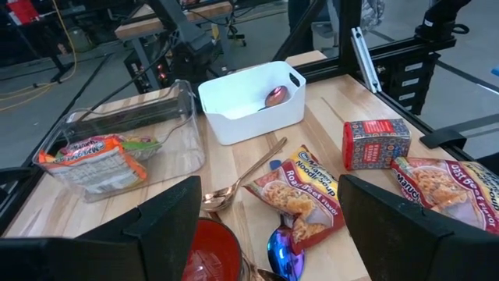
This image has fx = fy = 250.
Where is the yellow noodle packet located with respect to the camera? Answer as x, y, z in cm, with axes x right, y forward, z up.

(5.9, 30.9, -6.2)

